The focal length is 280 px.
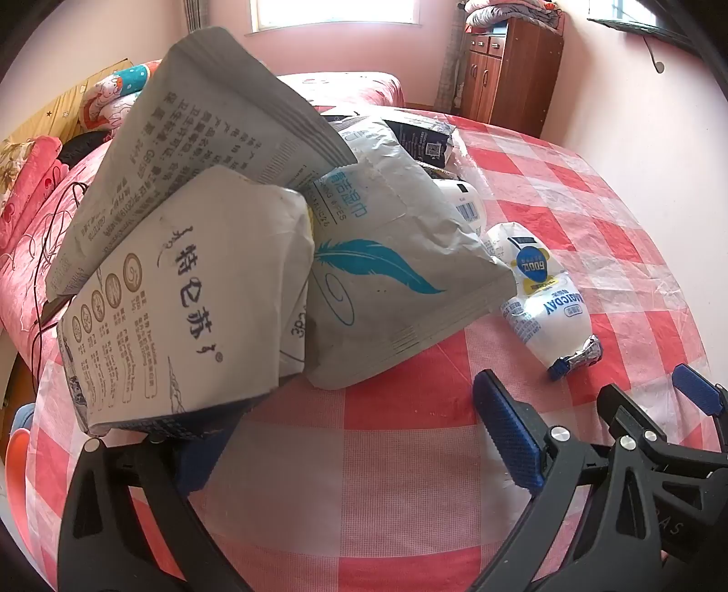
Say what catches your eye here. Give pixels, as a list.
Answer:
- milk carton (181, 296)

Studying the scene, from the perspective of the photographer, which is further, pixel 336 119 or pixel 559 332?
pixel 336 119

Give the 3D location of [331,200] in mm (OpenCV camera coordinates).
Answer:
(-12, -41, 114)

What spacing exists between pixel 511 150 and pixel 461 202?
216 millimetres

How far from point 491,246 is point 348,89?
0.957 m

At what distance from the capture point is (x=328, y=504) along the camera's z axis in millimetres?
84

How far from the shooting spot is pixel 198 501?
8.0 cm

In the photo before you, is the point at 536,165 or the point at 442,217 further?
the point at 536,165

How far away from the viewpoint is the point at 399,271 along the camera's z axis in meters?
0.102

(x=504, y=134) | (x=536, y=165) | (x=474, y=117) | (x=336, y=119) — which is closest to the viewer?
(x=336, y=119)

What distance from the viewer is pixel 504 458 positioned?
0.075m

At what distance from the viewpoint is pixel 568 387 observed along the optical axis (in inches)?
4.22

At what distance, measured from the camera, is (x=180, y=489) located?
0.047 metres

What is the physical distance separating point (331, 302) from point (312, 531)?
91mm

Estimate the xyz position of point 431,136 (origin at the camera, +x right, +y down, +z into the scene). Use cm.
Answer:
(6.1, -13.8, 20.7)

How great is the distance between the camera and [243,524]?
0.251 feet

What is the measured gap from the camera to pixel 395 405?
10.9cm

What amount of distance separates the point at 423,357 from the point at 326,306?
0.169 ft
